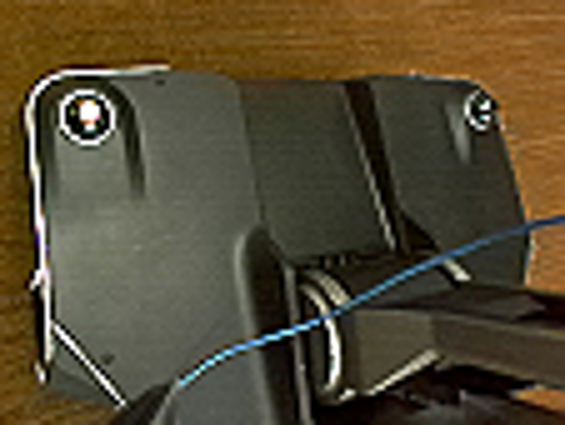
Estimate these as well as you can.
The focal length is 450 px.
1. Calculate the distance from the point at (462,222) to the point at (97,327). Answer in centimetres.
47.4
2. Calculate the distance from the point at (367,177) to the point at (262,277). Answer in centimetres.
22.8
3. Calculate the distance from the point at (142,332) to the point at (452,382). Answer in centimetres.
27.1
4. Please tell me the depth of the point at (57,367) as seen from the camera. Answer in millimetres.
397
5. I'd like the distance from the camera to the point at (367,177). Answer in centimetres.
61.0
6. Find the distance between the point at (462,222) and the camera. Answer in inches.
24.7
